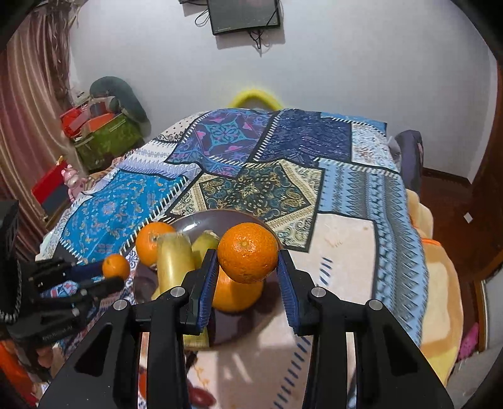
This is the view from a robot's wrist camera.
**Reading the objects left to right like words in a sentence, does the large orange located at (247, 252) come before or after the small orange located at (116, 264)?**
After.

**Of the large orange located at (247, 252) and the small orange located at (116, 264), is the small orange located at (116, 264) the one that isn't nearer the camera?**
Yes.

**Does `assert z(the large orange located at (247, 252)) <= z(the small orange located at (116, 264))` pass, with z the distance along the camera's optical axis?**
Yes.

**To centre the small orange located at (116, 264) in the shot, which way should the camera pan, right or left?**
Left.

